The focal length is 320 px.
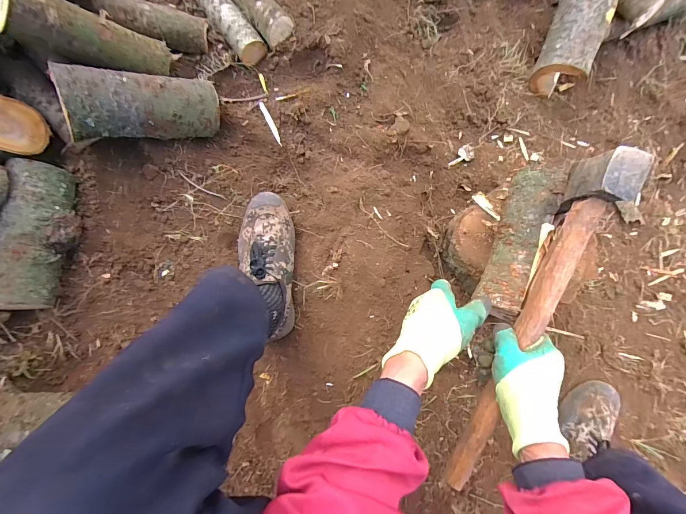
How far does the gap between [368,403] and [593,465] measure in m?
0.458

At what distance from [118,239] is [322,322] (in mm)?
441

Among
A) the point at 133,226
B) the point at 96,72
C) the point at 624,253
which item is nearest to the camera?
the point at 96,72

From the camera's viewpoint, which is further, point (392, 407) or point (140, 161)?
point (140, 161)

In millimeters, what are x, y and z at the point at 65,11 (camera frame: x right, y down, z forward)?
(-452, -400, 529)

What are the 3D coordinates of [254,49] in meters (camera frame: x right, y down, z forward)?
(-0.186, -0.437, 0.684)

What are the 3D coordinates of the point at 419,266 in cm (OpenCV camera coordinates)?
(14.7, 1.8, 62.4)

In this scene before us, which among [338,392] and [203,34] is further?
[203,34]

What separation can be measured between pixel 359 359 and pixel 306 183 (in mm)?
359

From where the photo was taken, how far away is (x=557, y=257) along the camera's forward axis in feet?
1.372

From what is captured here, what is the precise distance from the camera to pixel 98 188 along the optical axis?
644 millimetres

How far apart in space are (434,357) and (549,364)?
14.9 centimetres

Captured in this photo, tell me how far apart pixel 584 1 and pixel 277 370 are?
0.998 m

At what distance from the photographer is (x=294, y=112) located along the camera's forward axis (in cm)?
64.1

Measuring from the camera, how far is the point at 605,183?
37.0 cm

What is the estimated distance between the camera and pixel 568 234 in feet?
1.352

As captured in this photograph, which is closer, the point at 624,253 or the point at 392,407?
the point at 392,407

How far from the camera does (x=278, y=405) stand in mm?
639

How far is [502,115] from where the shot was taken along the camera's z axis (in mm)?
745

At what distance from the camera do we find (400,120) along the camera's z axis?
65.9 cm

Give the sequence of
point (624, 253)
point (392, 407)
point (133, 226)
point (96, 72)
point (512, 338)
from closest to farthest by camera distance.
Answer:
point (392, 407) → point (512, 338) → point (96, 72) → point (133, 226) → point (624, 253)

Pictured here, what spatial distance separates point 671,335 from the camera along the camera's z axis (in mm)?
732

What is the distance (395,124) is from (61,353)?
30.77 inches
